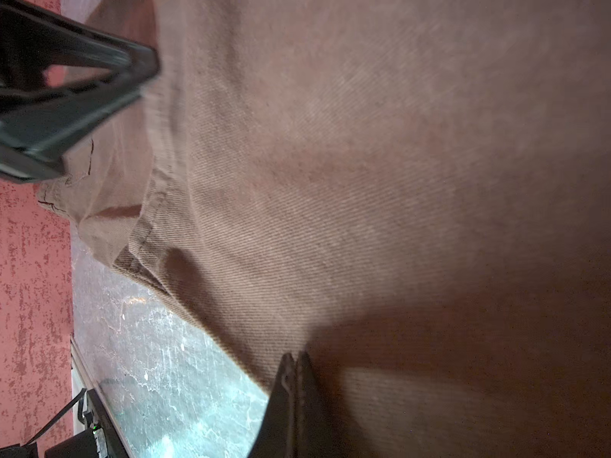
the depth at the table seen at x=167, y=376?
The table seen at x=167, y=376 lies at roughly 8.9 inches from the camera.

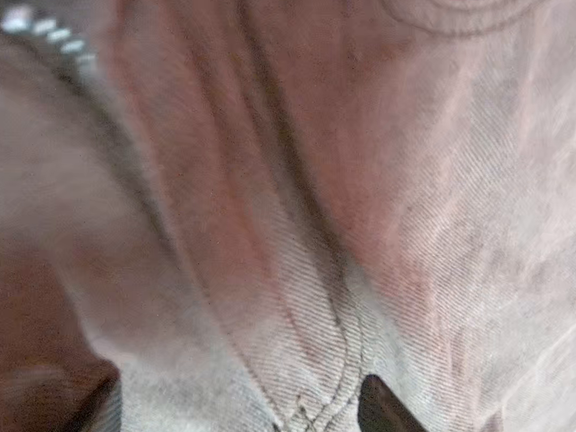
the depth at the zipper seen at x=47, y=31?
The zipper seen at x=47, y=31 lies at roughly 2.4 inches from the camera.

